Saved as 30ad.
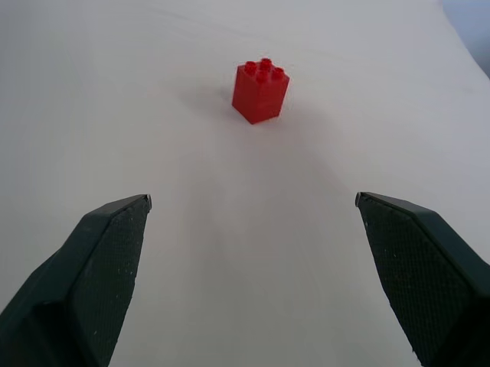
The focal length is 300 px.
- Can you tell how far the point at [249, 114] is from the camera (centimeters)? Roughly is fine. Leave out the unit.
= 25
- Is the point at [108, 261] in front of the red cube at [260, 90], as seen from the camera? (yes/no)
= yes
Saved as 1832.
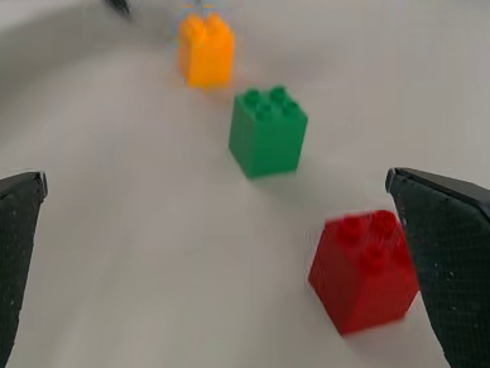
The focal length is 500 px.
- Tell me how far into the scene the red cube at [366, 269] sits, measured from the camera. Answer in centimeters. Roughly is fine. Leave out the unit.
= 20
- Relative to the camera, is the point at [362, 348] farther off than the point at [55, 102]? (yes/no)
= no
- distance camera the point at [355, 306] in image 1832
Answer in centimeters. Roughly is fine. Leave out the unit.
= 20
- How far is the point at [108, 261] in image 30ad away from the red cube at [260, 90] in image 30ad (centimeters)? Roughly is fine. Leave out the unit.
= 19
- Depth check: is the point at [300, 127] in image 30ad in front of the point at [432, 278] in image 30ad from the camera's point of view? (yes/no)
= no
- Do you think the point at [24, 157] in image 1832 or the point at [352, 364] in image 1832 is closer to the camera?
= point at [352, 364] in image 1832
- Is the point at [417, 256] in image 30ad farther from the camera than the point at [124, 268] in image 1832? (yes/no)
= no
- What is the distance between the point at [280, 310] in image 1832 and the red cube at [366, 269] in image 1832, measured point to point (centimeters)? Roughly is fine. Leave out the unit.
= 4
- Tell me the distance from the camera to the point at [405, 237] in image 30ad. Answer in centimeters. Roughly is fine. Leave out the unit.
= 7
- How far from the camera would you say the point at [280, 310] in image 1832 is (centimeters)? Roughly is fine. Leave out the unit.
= 22
